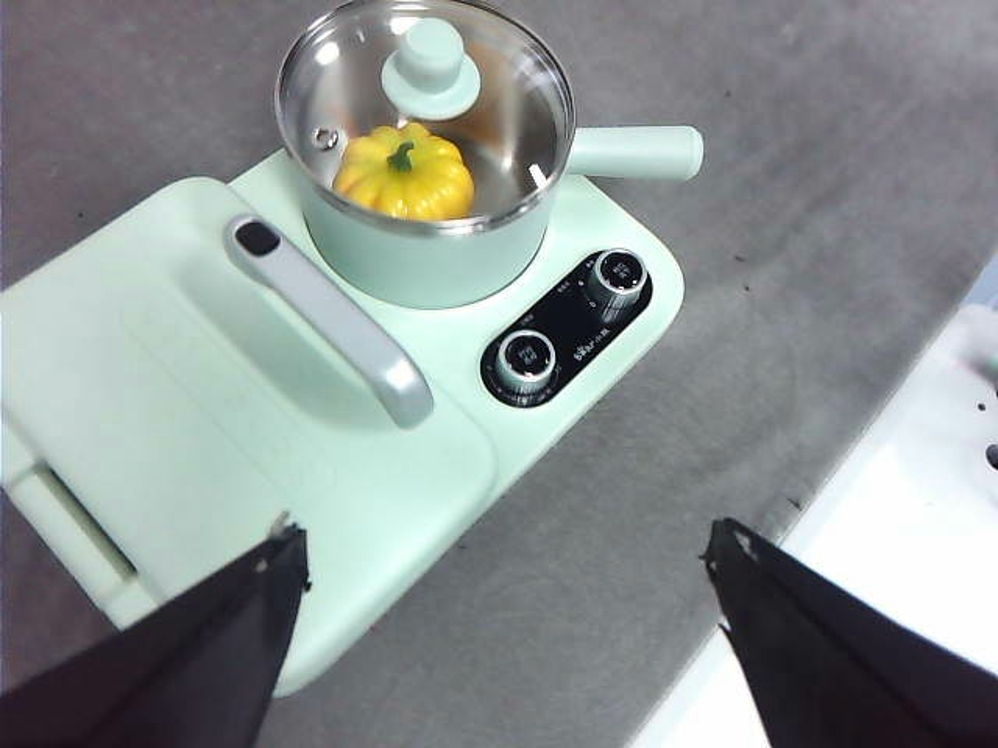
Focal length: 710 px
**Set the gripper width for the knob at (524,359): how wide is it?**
About 33 mm.

